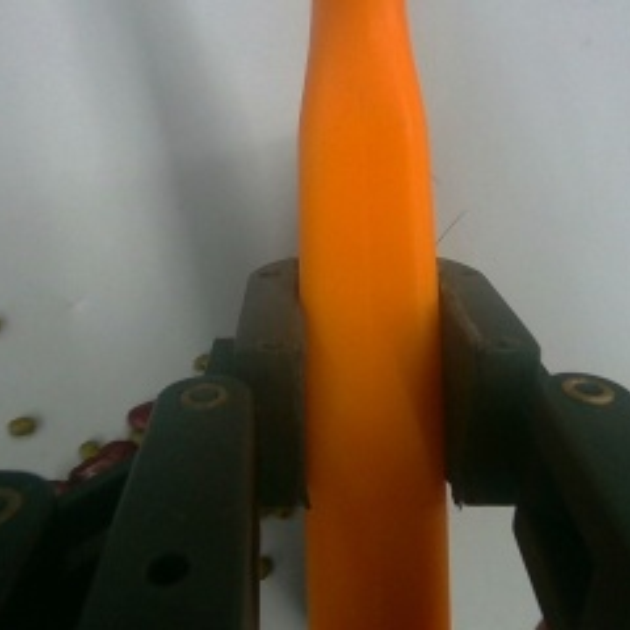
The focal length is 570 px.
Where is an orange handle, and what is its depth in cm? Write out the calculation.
Position in the image: (376, 521)
Opposite edges: (306, 316), (437, 313)
Size in pixels = √((437 − 306)² + (316 − 313)²) = 131 px
Actual size ≈ 2.0 cm
Depth = focal length × actual size ÷ size in pixels = 570 × 2.0 ÷ 131 = 8.7 cm
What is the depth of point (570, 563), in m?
0.07
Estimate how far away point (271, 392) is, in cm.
7.6
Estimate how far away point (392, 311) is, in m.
0.08
